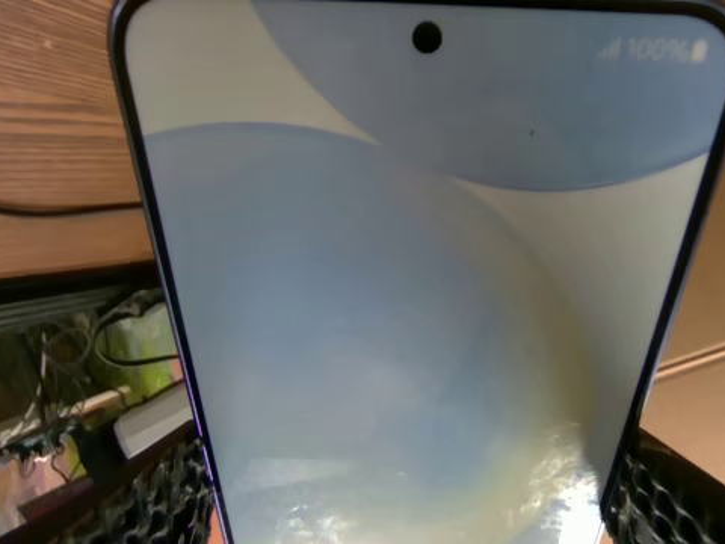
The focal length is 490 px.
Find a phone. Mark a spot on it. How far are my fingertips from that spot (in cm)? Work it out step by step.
Where the fingertips would meet: pixel (416, 446), depth ≈ 9.5 cm
Phone: pixel (428, 165), depth ≈ 6.4 cm
Forward = object depth - fingertip depth = 6.4 - 9.5 = -3.1 cm
Right of the fingertips ≈ 0.2 cm
Down from the fingertips ≈ -4.8 cm
Distance = sqrt(forward^2 + right^2 + down^2) = sqrt((-3.1)^2 + 0.2^2 + (-4.8)^2) = 5.7 cm
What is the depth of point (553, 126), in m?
0.061
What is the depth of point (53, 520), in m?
0.059
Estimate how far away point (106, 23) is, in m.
0.181
